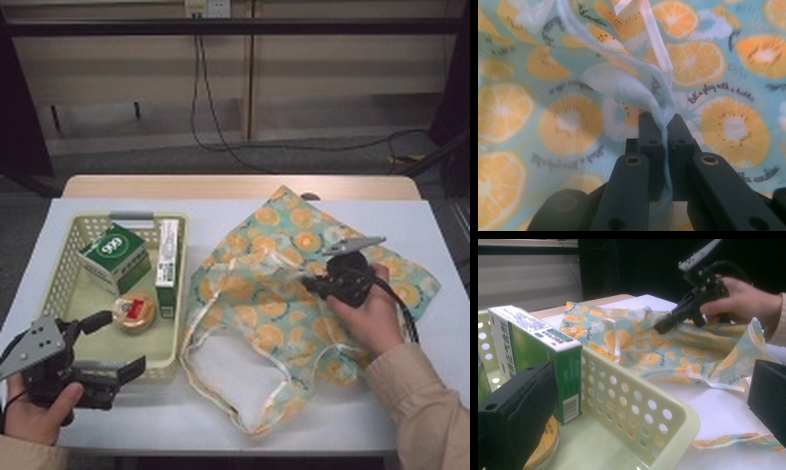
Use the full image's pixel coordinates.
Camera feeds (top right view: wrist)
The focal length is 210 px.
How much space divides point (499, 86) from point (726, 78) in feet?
0.579

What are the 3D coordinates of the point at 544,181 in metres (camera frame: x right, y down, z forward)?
(-0.054, 0.041, 0.130)

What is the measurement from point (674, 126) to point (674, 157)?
18 mm

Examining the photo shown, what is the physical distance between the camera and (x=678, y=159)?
7.6 centimetres

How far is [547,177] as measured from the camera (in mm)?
131

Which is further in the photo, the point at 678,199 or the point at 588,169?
the point at 588,169

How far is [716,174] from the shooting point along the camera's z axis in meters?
0.061

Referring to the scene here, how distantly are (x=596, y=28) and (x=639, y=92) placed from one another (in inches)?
3.42

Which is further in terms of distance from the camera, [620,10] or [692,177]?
[620,10]

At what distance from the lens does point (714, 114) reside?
140mm

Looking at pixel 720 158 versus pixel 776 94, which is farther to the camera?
pixel 776 94

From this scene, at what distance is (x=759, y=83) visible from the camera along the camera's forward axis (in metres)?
0.147

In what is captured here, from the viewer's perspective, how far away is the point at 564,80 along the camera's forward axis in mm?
151

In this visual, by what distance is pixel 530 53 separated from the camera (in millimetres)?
161

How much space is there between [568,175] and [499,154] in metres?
0.052

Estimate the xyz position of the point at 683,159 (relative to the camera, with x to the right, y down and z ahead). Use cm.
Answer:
(1.9, 1.6, 7.6)

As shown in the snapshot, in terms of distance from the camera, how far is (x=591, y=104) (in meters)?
0.148

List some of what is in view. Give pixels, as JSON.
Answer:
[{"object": "handle strap", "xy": [654, 43]}]
